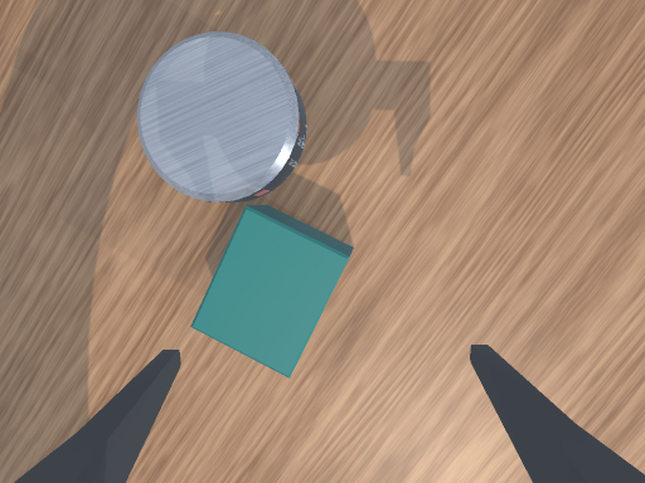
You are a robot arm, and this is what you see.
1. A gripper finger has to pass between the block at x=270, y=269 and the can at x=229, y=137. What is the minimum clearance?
about 0.2 in
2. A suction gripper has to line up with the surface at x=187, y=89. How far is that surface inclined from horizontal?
about 0°
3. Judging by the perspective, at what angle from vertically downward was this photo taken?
about 8°
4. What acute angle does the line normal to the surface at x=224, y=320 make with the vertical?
about 0°
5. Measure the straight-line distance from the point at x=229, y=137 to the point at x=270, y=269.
about 2.7 in
